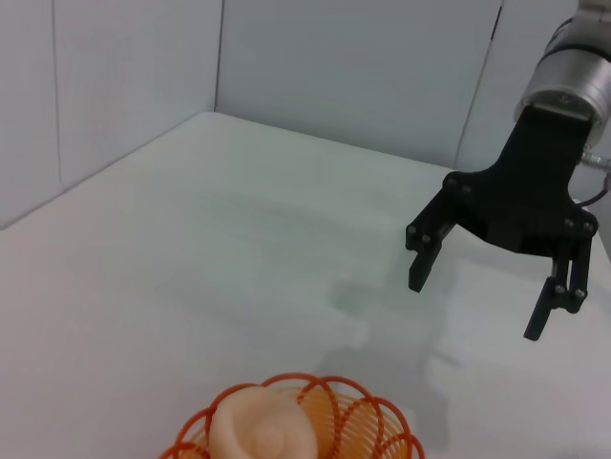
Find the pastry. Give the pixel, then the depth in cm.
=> (260, 428), 31 cm
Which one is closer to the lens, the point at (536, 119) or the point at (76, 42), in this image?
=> point at (536, 119)
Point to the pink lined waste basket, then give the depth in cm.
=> Not in frame
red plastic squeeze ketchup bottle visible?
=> No
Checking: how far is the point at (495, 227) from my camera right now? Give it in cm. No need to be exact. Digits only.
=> 38
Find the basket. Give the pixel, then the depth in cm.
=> (359, 421), 35 cm
